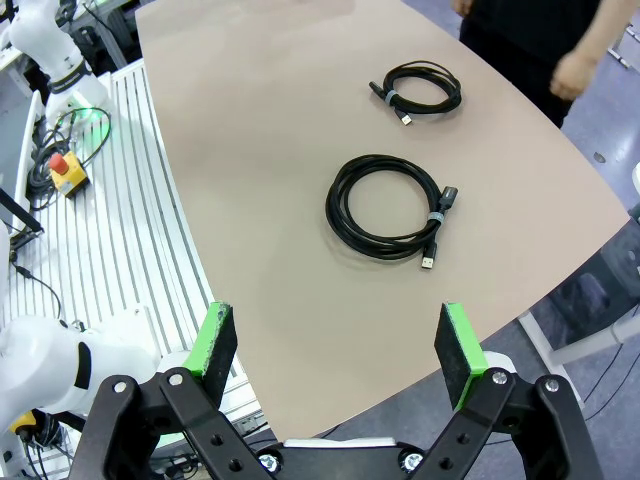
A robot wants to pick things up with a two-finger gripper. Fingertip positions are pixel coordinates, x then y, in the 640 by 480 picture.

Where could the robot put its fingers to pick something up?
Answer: [[419, 218], [448, 228]]

